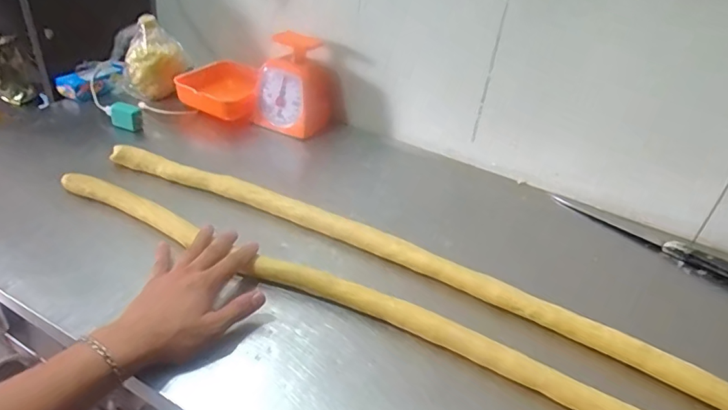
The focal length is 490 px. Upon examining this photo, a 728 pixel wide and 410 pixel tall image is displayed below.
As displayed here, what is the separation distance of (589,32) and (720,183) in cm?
28.2

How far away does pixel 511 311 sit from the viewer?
58.9cm

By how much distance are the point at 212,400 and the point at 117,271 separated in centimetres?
24.2

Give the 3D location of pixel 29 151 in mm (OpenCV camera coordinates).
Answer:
(-546, -88, 800)

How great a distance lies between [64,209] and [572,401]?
0.679 meters

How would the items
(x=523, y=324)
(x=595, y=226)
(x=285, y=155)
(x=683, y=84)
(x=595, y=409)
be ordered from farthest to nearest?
(x=285, y=155), (x=595, y=226), (x=683, y=84), (x=523, y=324), (x=595, y=409)

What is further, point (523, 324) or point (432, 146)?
point (432, 146)

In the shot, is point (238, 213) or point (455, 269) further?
point (238, 213)

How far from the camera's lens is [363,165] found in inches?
31.94

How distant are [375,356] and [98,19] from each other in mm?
827

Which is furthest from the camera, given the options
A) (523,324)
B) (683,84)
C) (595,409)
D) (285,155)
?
(285,155)

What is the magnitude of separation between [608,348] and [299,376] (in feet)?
1.129

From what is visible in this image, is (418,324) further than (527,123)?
No

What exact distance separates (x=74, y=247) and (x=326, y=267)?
1.071ft

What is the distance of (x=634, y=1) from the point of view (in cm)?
67.0

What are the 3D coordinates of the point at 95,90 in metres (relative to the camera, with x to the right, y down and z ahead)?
(-0.505, -0.214, 0.921)

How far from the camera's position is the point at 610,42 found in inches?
27.68

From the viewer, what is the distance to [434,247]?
693 mm

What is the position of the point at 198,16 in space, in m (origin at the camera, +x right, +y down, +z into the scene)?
(-0.355, -0.404, 1.050)

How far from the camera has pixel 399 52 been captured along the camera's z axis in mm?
847

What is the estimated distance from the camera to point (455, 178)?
2.695ft

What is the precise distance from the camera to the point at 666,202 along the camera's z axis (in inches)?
28.79

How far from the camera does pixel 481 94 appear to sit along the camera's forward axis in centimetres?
79.9
